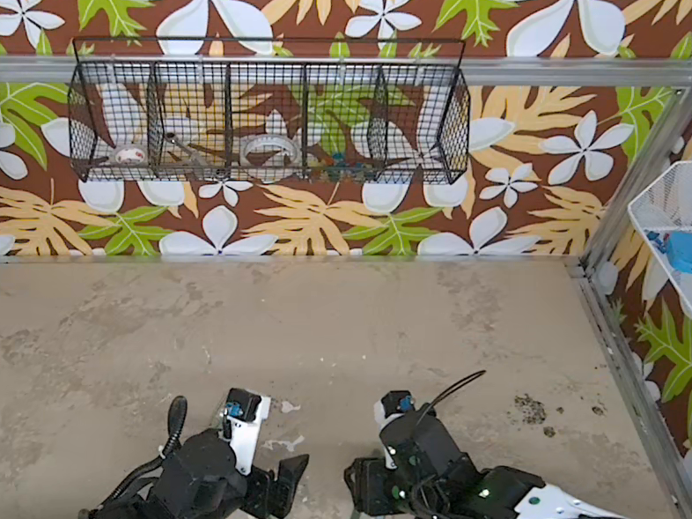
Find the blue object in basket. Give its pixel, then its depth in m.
(689, 254), 0.867 m
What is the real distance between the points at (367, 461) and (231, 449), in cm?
20.2
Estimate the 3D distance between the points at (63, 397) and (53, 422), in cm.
4.4
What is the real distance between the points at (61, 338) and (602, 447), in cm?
88.9
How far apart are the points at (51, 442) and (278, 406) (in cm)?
35.6
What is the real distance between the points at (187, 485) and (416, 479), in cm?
23.7
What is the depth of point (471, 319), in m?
1.138
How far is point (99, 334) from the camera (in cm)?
111.9
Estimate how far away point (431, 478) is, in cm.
65.5
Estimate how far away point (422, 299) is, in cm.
116.8
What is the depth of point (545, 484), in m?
0.606
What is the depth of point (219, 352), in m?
1.092
